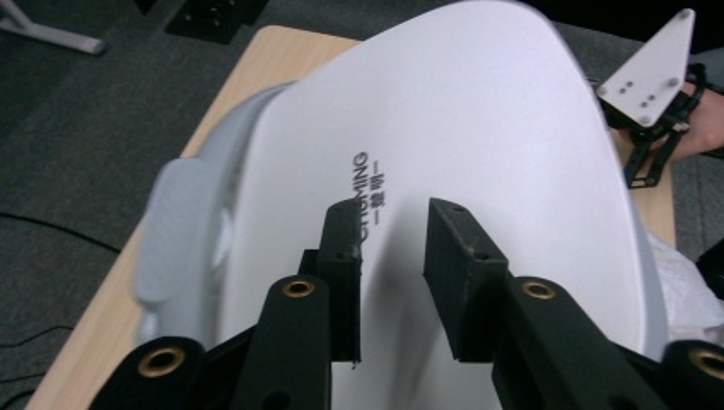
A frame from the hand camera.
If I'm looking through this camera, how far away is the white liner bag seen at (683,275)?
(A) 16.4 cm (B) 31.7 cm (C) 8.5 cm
A
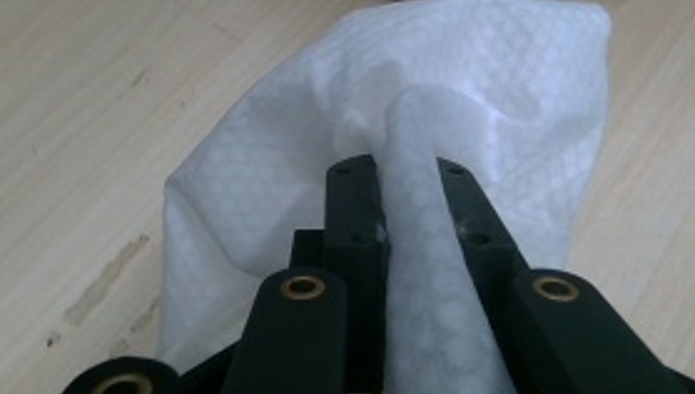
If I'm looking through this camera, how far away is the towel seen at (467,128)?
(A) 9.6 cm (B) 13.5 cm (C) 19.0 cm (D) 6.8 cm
B
